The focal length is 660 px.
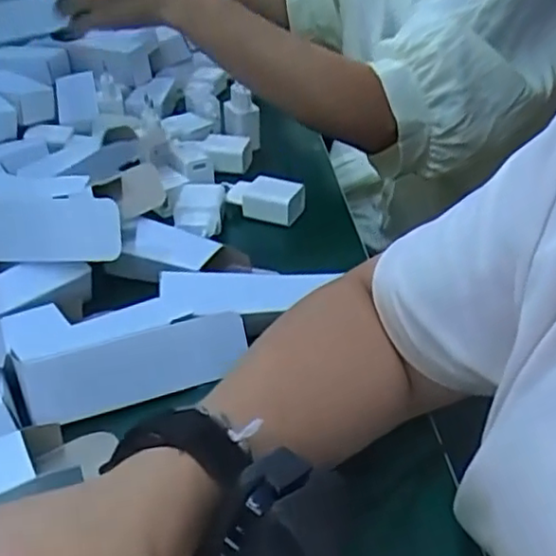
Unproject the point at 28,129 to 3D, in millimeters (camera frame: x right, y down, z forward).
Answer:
(-256, -153, 684)

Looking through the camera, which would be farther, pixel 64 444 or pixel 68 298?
pixel 68 298

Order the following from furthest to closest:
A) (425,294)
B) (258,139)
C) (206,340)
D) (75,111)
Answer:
(75,111), (258,139), (206,340), (425,294)

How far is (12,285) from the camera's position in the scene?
447 millimetres

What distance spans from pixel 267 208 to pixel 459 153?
20.0cm

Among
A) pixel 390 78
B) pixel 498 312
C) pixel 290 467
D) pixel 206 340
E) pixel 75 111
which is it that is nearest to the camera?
pixel 290 467

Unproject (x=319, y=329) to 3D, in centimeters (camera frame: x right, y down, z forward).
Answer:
(2.2, 2.7, 34.3)

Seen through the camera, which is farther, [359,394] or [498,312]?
[359,394]

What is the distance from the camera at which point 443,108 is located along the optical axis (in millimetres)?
605

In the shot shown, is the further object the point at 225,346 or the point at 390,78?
the point at 390,78

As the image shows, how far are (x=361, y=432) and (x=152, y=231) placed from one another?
0.808ft

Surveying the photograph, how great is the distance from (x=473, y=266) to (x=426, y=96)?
36.5 cm

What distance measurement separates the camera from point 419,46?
0.589 metres

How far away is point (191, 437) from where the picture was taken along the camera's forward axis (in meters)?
0.243

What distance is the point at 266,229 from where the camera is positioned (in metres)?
0.579

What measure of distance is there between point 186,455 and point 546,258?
0.145 meters

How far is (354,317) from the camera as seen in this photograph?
35.1 cm

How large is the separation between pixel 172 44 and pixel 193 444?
706 millimetres

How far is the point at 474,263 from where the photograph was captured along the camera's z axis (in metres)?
0.280

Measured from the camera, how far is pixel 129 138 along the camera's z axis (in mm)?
580

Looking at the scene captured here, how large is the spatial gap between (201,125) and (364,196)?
0.859 ft

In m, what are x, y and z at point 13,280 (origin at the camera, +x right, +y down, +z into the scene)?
(-0.179, 0.002, 0.448)

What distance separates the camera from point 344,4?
2.852 feet
